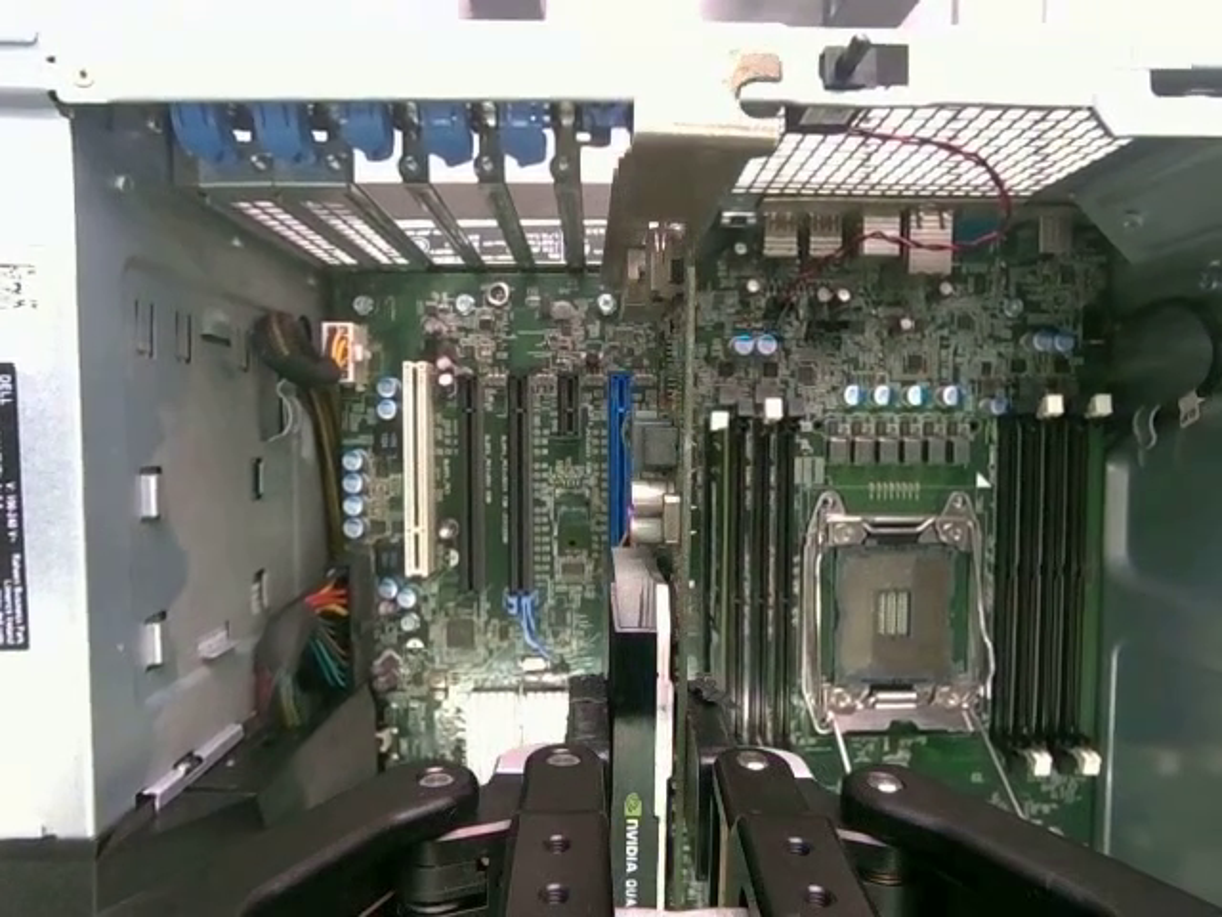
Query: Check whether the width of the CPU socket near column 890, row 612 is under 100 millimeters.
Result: Yes.
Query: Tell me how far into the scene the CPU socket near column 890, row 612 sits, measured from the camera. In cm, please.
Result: Roughly 31.7 centimeters.
